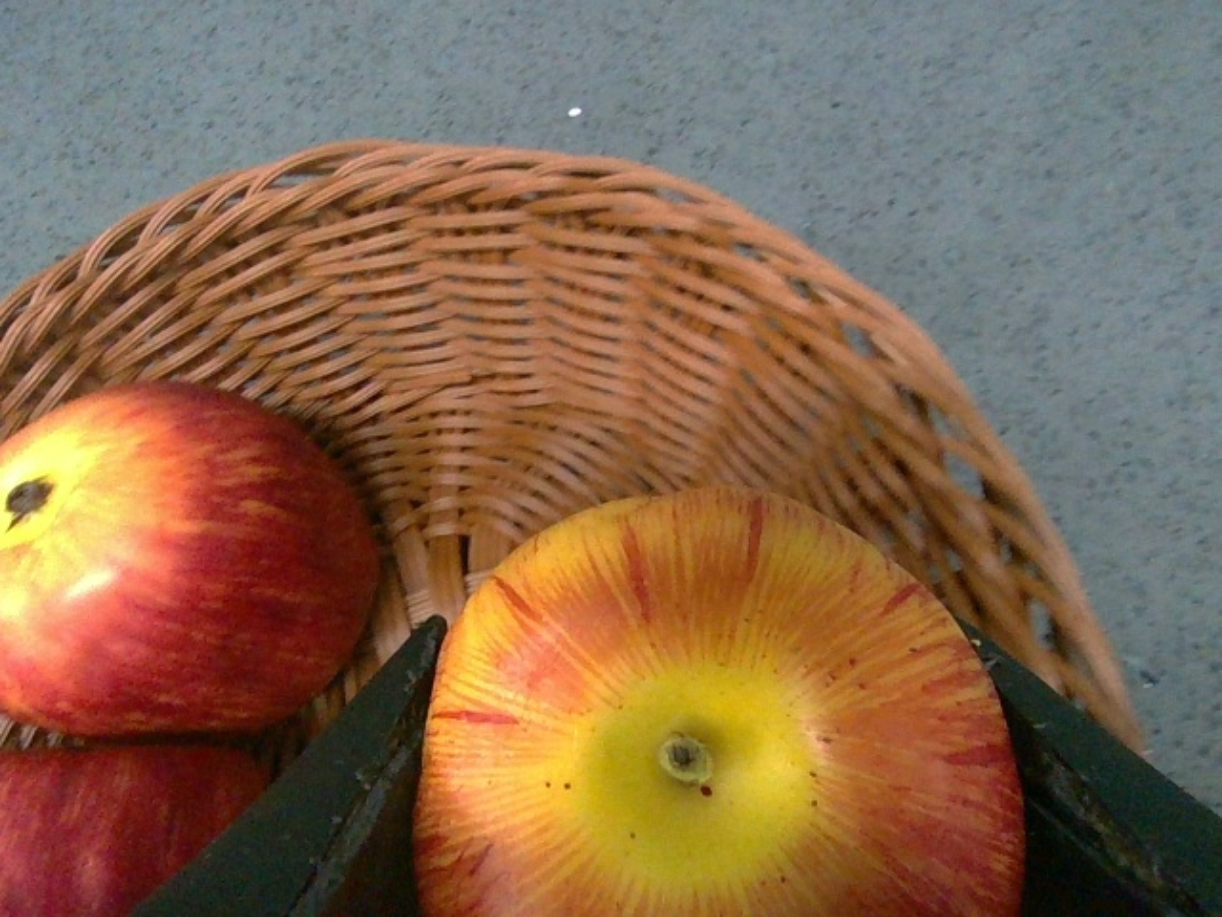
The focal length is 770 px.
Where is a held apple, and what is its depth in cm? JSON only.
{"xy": [716, 734], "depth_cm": 7.0}
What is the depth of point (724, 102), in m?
0.25
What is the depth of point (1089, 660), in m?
0.12
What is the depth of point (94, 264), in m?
0.16
